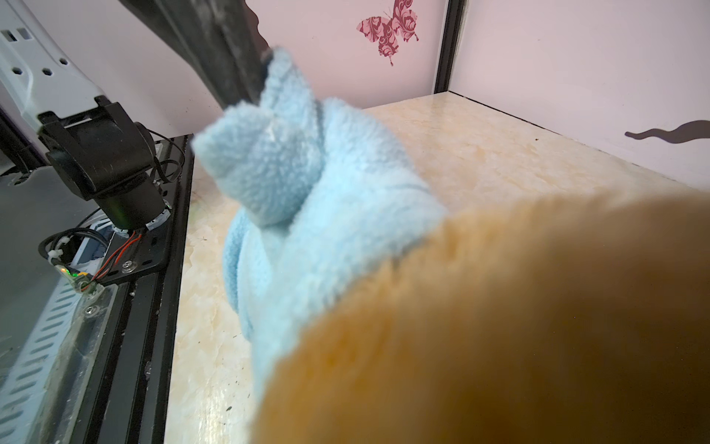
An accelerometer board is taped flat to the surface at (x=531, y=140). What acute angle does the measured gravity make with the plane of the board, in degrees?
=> 90
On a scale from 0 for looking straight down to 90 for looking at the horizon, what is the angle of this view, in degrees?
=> 47
